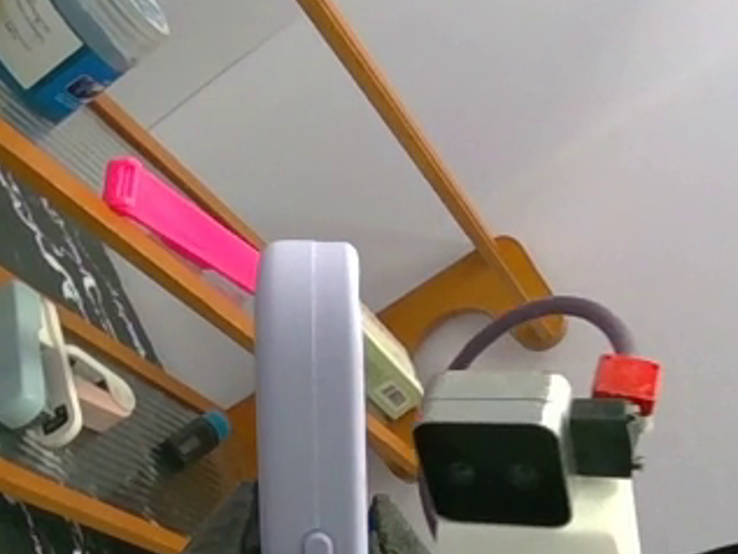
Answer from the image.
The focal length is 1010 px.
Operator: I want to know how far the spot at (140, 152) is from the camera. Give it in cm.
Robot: 60.0 centimetres
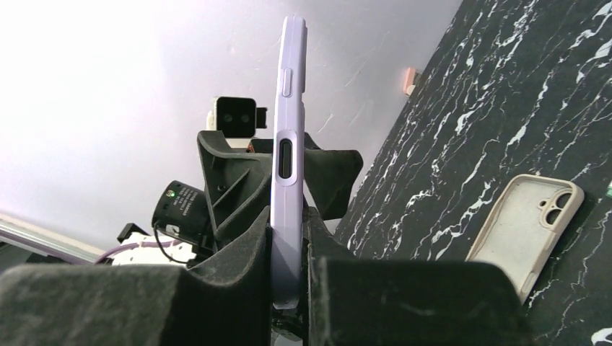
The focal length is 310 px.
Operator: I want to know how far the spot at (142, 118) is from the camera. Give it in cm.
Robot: 71.3 centimetres
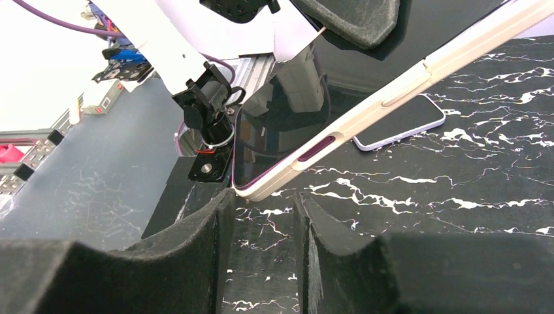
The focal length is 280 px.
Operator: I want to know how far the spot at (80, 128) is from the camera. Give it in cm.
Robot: 71.8 centimetres
